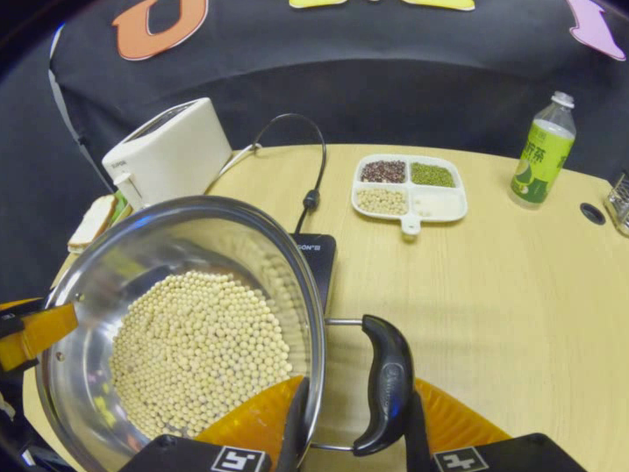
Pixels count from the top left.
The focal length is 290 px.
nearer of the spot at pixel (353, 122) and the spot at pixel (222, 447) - The spot at pixel (222, 447)
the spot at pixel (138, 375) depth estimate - 184 millimeters
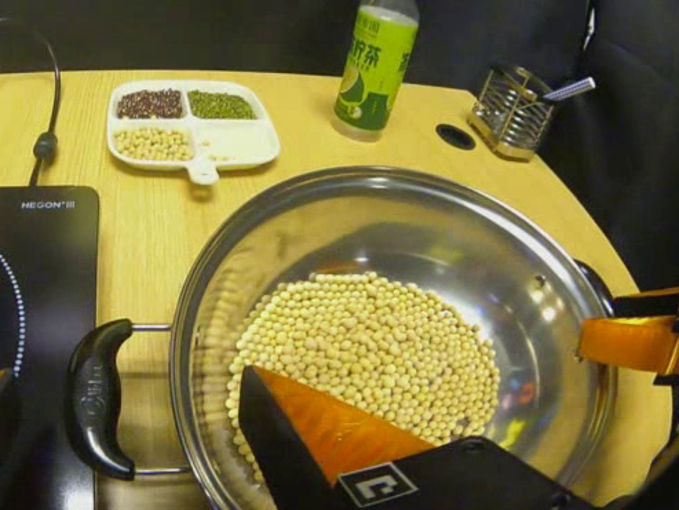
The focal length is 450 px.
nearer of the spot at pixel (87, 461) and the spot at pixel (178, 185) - The spot at pixel (87, 461)
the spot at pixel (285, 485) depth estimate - 111 millimeters
